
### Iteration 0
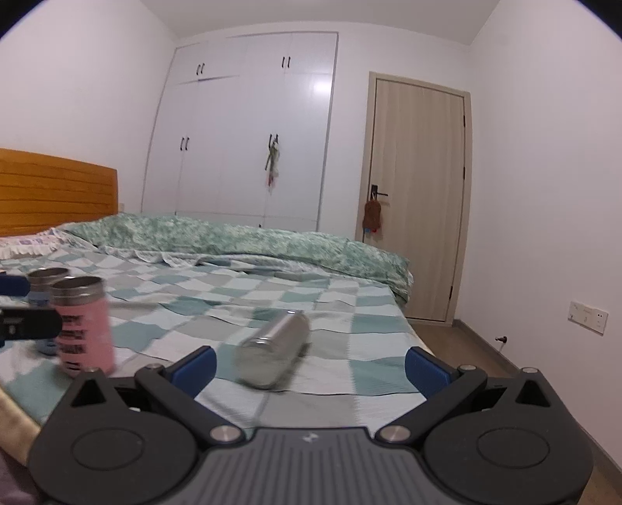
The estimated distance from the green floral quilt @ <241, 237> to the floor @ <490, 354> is 166cm.
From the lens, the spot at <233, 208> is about 231cm away.
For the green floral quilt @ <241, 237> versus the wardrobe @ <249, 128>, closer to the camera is the green floral quilt.

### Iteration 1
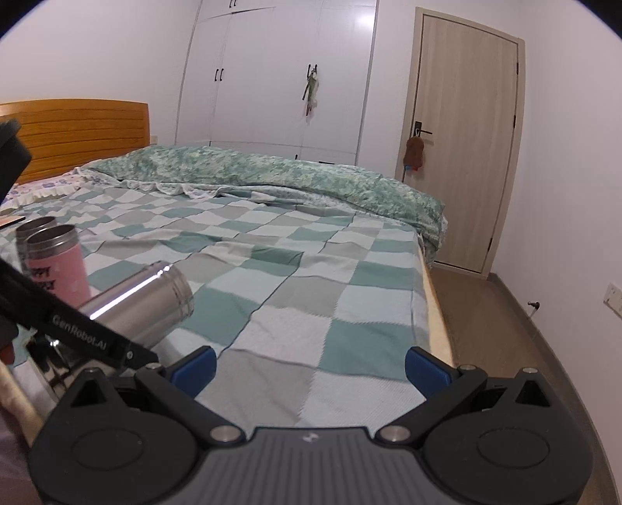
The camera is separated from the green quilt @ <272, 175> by 103cm.
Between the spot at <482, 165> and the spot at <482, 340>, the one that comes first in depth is the spot at <482, 340>.
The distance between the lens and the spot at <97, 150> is 144cm.
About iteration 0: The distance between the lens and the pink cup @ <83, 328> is 24cm.
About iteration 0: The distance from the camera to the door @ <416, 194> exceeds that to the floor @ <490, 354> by 54cm.
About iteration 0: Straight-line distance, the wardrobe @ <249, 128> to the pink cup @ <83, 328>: 238cm.
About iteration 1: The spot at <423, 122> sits 178cm from the camera.
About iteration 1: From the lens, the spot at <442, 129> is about 176cm away.
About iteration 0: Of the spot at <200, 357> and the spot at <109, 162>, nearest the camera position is the spot at <200, 357>.
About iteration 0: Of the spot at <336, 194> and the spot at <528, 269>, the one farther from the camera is the spot at <336, 194>.
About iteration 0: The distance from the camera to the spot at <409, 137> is 207cm.
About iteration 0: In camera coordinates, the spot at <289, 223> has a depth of 228cm.
